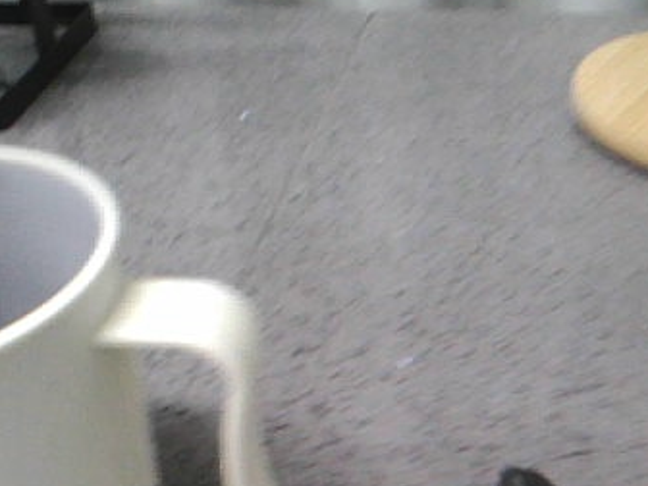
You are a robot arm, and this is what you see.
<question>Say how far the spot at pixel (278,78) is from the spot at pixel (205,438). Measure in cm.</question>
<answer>About 25.1 cm, straight-line.</answer>
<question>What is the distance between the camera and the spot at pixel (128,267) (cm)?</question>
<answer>Around 33.7 cm.</answer>
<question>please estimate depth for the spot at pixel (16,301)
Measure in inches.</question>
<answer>That's 8.3 in.</answer>
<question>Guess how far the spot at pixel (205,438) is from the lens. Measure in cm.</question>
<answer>I'd estimate 26.3 cm.</answer>
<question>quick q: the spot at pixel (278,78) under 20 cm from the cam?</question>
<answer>no</answer>
